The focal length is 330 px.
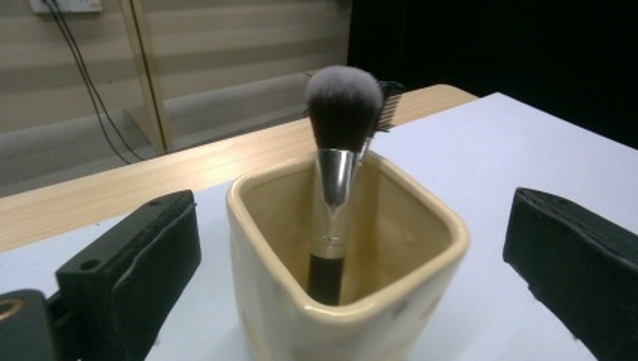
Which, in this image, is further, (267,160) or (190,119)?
(190,119)

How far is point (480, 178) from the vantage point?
1.155 feet

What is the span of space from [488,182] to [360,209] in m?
0.22

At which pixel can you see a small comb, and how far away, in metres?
[387,94], 0.158 metres

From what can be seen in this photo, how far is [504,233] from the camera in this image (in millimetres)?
288

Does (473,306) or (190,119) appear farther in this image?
(190,119)

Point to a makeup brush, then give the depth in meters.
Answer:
[342, 143], 0.149 meters

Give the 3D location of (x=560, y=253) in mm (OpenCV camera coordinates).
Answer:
(55, 17, 74)

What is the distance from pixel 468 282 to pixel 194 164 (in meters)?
0.29

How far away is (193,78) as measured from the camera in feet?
4.40

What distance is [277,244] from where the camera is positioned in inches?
6.97

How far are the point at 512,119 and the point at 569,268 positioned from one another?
474 millimetres

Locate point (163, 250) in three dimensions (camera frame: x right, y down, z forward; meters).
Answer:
(-0.035, 0.016, 0.073)

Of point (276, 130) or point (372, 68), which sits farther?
point (372, 68)

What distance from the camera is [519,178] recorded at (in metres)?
0.36

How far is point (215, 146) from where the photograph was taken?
0.39 metres

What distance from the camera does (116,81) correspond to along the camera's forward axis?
115.7cm

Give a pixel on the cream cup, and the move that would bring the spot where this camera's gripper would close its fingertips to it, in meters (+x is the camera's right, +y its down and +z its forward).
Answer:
(375, 254), offset (0.023, 0.036, 0.079)

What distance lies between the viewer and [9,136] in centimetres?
107.3

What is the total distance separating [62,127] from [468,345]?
4.650 ft
